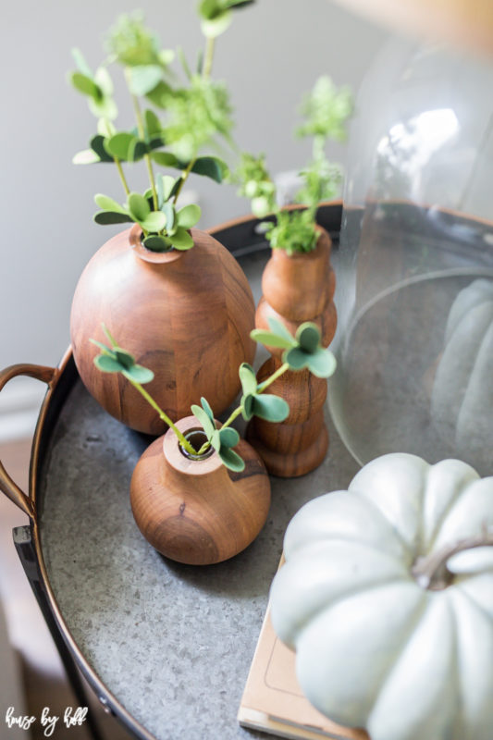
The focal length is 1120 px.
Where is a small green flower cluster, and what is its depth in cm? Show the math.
Pixel: (314, 177)
Edge pixels: (271, 245), (336, 88)
Size in the image = √((336 − 271)² + (245 − 88)²) = 170 px
Real size ≈ 12.8 cm
Depth = focal length × real size / size in the image = 1120 × 12.8 / 170 = 84.3 cm
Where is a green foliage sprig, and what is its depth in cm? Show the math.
Pixel: (153, 133)
Edge pixels: (149, 248), (203, 0)
Size in the image = √((203 − 149)² + (248 − 0)²) = 254 px
Real size ≈ 19.3 cm
Depth = focal length × real size / size in the image = 1120 × 19.3 / 254 = 85.1 cm
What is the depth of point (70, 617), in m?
1.062
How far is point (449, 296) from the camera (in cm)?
123.9
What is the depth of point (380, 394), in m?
1.215
